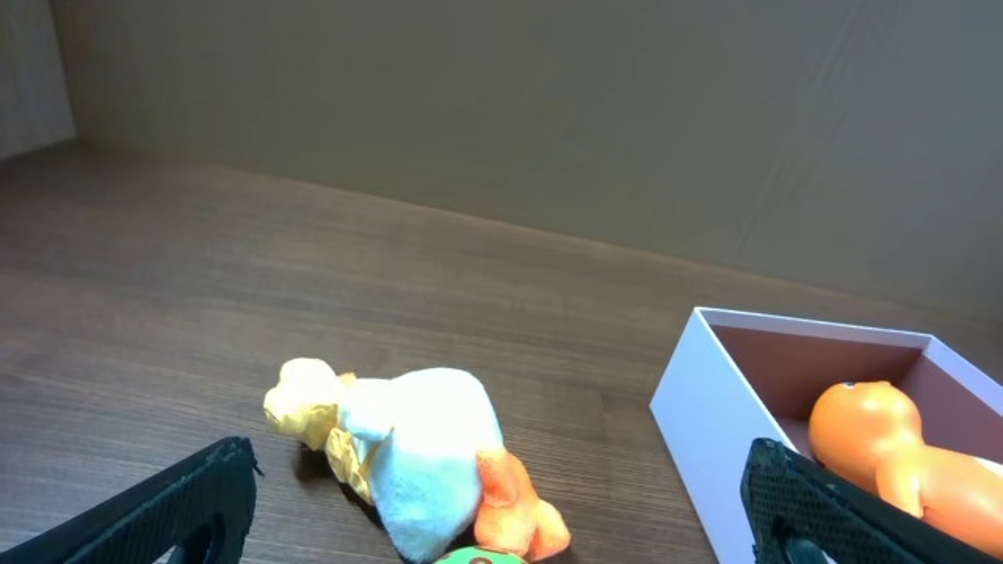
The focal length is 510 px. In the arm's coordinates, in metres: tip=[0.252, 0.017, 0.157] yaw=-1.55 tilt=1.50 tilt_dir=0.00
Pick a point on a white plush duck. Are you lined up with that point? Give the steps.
White plush duck: pixel (416, 464)
Going straight down, the gripper lands: below the image
Error right in the image ≈ -0.017 m
Error up in the image ≈ 0.096 m
Image right, in the arm's axes = (cos(yaw), sin(yaw)) = (cos(-1.55), sin(-1.55)) = (0.021, -1.000)
Image up, in the arm's axes = (-sin(yaw), cos(yaw)) = (1.000, 0.021)
Move = error right * image right + error up * image up = -0.017 * (0.021, -1.000) + 0.096 * (1.000, 0.021) = (0.096, 0.019) m
New position = tip + move = (0.252, 0.017) + (0.096, 0.019) = (0.348, 0.036) m
Distance to move = sqrt(0.096^2 + 0.019^2) = 0.098 m
Lined up (within 0.02 m)? 0.098 >= 0.02, so no
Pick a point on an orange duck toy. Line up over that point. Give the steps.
Orange duck toy: pixel (878, 441)
Going straight down, the gripper lands: below the image
Error right in the image ≈ 0.266 m
Error up in the image ≈ 0.160 m
Image right, in the arm's axes = (cos(yaw), sin(yaw)) = (cos(-1.55), sin(-1.55)) = (0.021, -1.000)
Image up, in the arm's axes = (-sin(yaw), cos(yaw)) = (1.000, 0.021)
Move = error right * image right + error up * image up = 0.266 * (0.021, -1.000) + 0.160 * (1.000, 0.021) = (0.166, -0.263) m
New position = tip + move = (0.252, 0.017) + (0.166, -0.263) = (0.418, -0.246) m
Distance to move = sqrt(0.166^2 + (-0.263)^2) = 0.311 m
Already lined up (within 0.02 m)? 0.311 >= 0.02, so no
